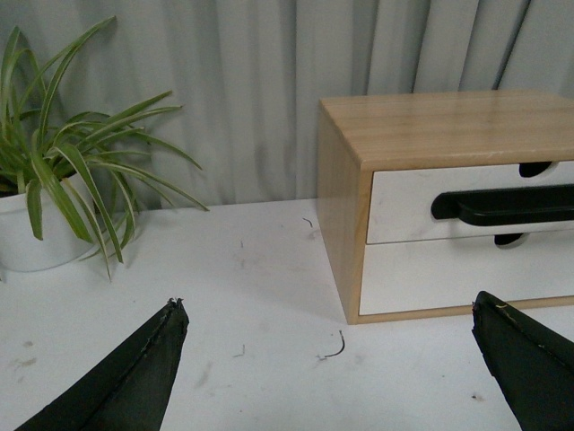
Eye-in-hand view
depth at the surface at x=538, y=255 (m)	0.389
depth at the surface at x=117, y=385 (m)	0.068
depth at the surface at x=194, y=310 (m)	0.457
depth at the surface at x=349, y=95 (m)	0.585
